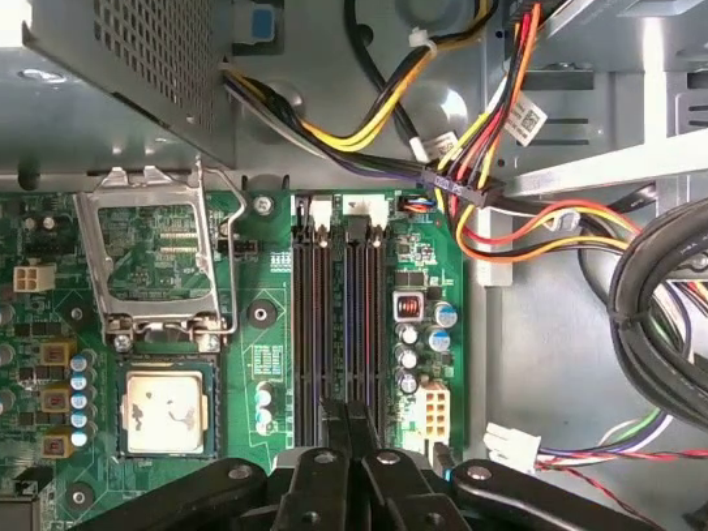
Prompt: Estimate the distance that separates the motherboard at pixel (274, 355) and the cpu at pixel (170, 411). [inches]
Response: 1.8

Prompt: I need the width of the cpu. [inches]
Response: 1.3

Prompt: Which is farther away in this picture, the motherboard or the power-supply box?
Response: motherboard

